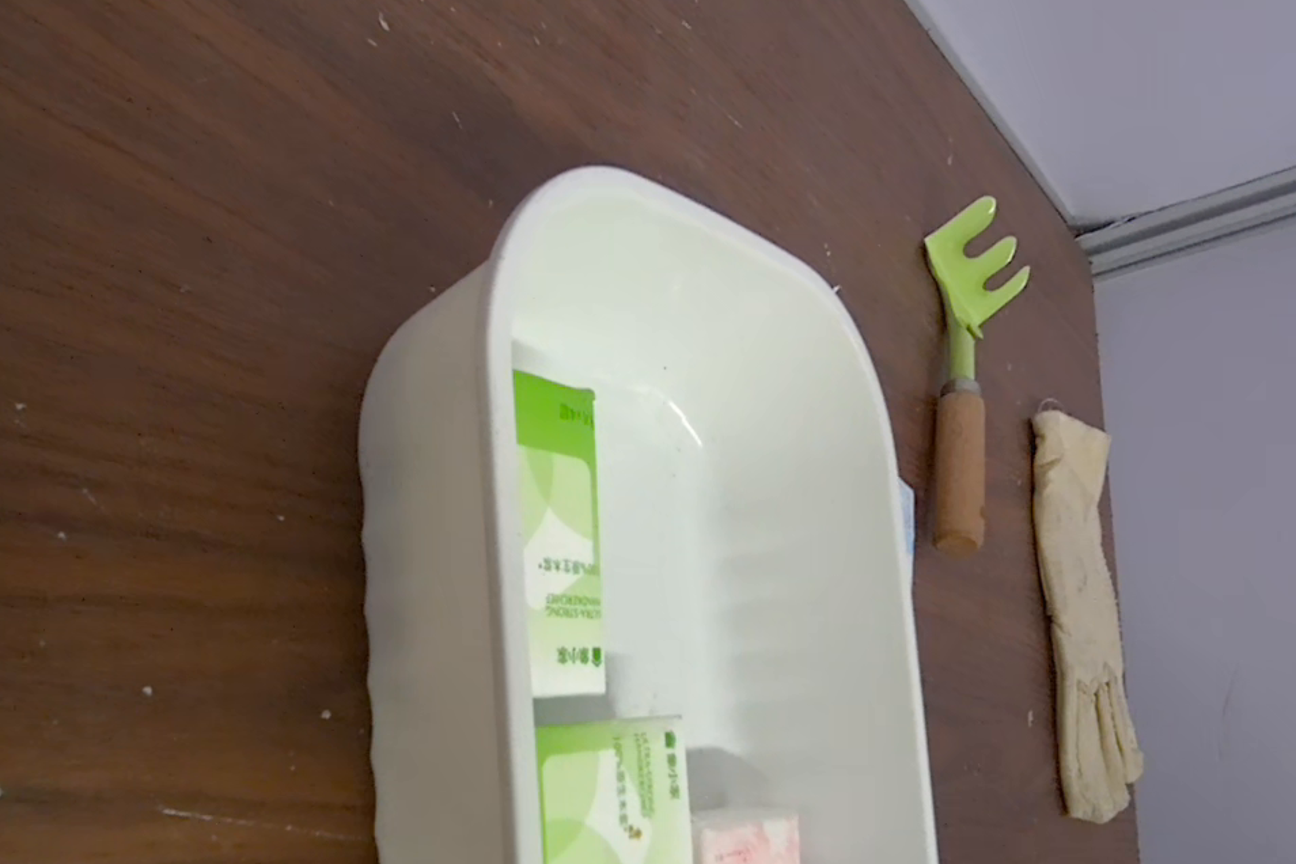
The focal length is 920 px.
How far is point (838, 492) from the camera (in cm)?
28.2
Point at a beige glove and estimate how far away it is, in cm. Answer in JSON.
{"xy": [1101, 751], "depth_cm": 59.3}
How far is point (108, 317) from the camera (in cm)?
18.2
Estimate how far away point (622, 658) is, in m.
0.272
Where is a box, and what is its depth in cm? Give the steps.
Location: (557, 412)
Edge pixels: (553, 382), (566, 695)
Size in the image = √((566 − 553)² + (695 − 382)²) = 313 px
True size ≈ 7.1 cm
Depth = focal length × true size ÷ size in the image = 920 × 7.1 ÷ 313 = 20.9 cm
